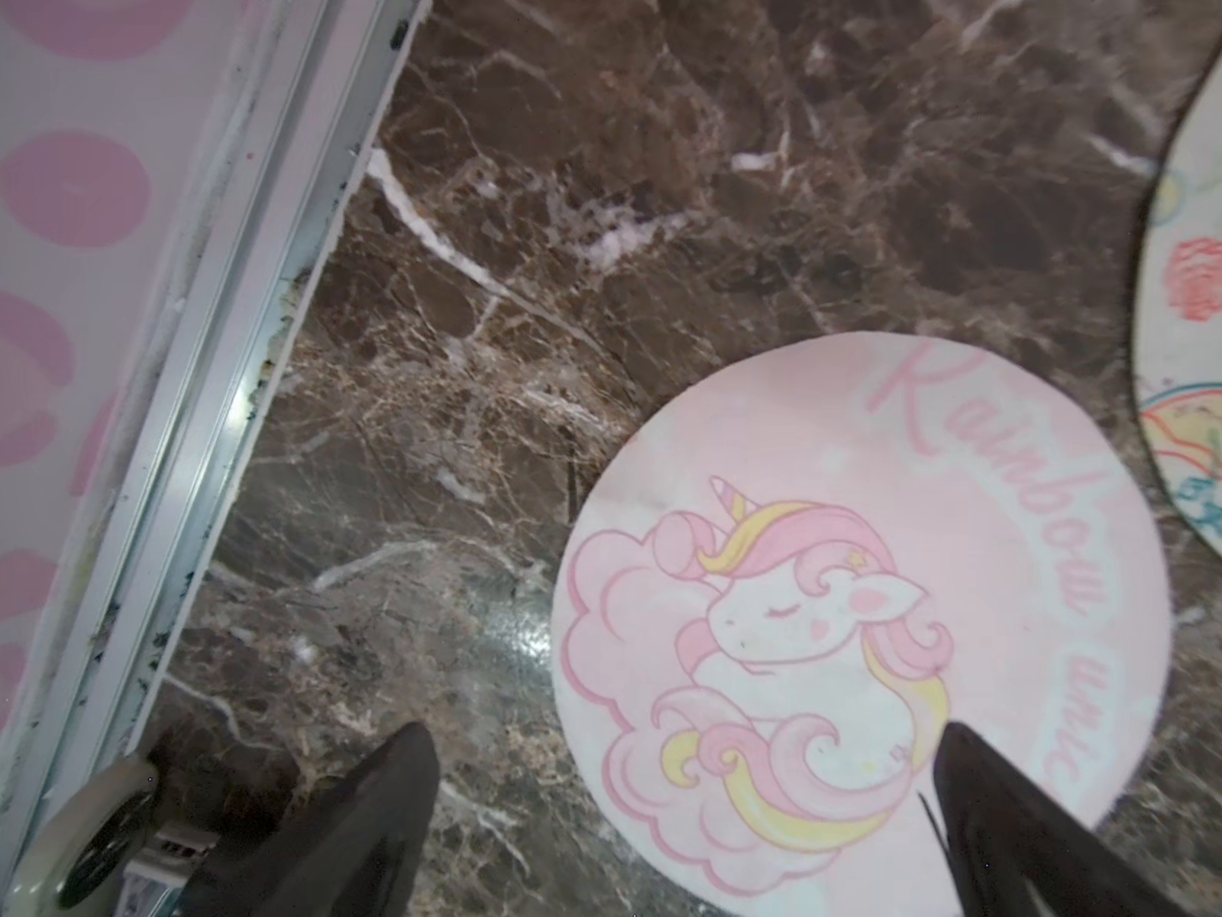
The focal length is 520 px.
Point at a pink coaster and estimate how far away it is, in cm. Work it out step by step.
Pixel: (864, 552)
Endpoints: (552, 625), (1168, 625)
Apparent span = 1168 - 552 = 616 px
Actual span ≈ 17.8 cm
Depth = focal length * actual span / apparent span = 520 * 17.8 / 616 = 15.0 cm
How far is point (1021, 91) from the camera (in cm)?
12.4
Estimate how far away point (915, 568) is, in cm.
14.6
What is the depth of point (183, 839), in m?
0.153
